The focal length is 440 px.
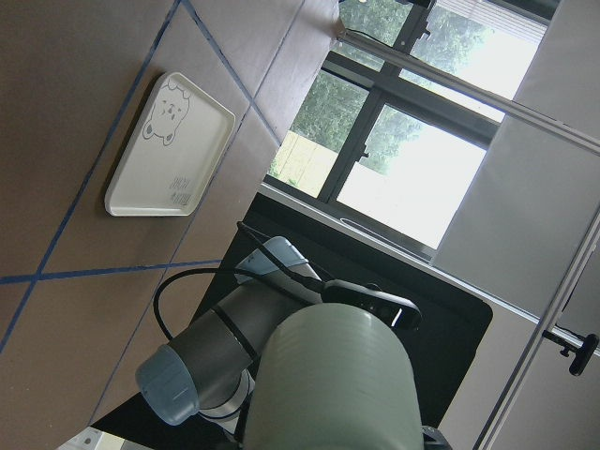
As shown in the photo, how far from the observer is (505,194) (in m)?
2.373

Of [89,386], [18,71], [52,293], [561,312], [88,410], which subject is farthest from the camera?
[561,312]

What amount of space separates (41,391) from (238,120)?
60.4 cm

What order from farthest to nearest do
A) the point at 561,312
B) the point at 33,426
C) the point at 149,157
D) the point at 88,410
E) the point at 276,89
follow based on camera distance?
the point at 561,312, the point at 276,89, the point at 88,410, the point at 33,426, the point at 149,157

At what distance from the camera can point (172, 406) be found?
17.53 inches

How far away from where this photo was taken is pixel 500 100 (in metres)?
1.259

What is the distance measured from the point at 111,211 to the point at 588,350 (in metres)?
1.215

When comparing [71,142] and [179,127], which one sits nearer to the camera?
[71,142]

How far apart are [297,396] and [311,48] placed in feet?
3.773

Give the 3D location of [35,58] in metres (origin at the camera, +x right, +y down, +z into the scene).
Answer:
(-0.238, -0.152, 0.390)

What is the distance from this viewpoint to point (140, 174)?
0.648m

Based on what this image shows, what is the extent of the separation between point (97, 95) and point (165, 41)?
0.413ft

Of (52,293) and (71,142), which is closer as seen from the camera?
(71,142)

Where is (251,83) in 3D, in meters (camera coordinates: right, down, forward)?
(-0.099, -0.292, 0.886)

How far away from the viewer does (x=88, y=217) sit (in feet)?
1.912

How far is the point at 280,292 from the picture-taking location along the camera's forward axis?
498 mm

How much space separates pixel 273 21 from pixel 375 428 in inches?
33.28

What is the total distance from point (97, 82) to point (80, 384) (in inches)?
23.10

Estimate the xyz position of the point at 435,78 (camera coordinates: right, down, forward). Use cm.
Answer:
(39.6, -43.8, 127.9)

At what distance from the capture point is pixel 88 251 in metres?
0.621

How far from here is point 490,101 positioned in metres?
1.264

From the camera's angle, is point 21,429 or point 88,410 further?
point 88,410

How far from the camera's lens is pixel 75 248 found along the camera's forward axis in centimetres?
58.6
